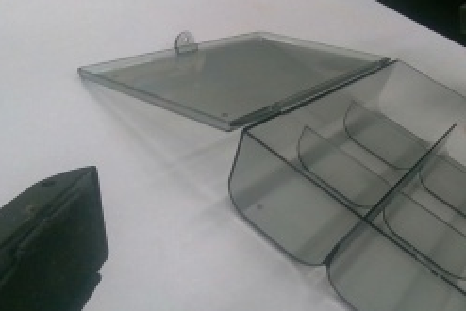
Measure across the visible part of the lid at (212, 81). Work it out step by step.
Physical span ≈ 15.7 cm
Endpoints: (89, 81), (349, 81)
Span in the image = 349 - 89 = 260 px
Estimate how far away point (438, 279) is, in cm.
14.6
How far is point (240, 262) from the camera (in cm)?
18.1
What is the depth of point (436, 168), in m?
0.286
